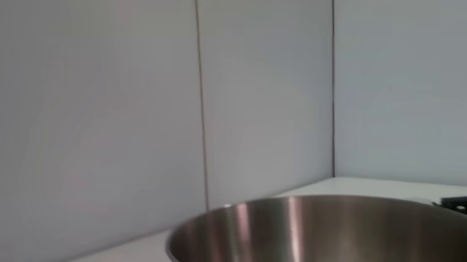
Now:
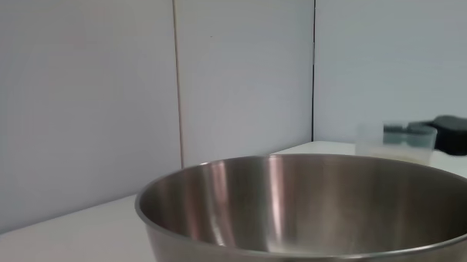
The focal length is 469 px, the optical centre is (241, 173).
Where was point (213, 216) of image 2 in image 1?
[236, 255]
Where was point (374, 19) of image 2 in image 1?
[390, 60]
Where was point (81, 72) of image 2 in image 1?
[113, 120]
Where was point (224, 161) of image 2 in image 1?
[246, 203]
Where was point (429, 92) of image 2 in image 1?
[446, 128]
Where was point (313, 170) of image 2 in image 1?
[330, 210]
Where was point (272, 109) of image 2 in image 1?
[292, 147]
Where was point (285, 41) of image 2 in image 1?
[303, 82]
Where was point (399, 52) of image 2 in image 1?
[415, 91]
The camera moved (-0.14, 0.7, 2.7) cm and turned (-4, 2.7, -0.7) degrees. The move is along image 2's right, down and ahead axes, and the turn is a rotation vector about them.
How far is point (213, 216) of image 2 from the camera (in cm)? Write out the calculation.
In image 1: (236, 255)
Lens distortion: small
With the camera's turn undone = (236, 255) rotated by (4, -2.7, 0.7) degrees = (213, 222)
Parallax in y = 222 − 216 = 6 px, too small to triangulate
Estimated depth ≈ 38.1 cm
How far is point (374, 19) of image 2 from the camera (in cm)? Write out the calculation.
In image 1: (390, 60)
Lens distortion: small
With the camera's turn undone = (390, 60) rotated by (4, -2.7, 0.7) degrees = (370, 28)
Parallax in y = 28 − 19 = 9 px, too small to triangulate
Estimated depth ≈ 87.2 cm
